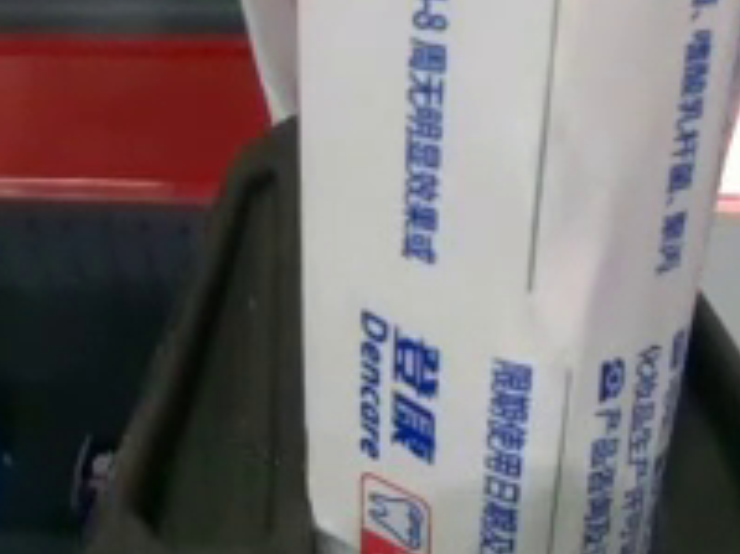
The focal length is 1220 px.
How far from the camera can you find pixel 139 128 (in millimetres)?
297

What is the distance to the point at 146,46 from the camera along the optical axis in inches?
11.39

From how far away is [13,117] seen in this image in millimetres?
298

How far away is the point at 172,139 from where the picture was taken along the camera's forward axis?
29.7 centimetres

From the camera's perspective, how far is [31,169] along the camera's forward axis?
304 millimetres
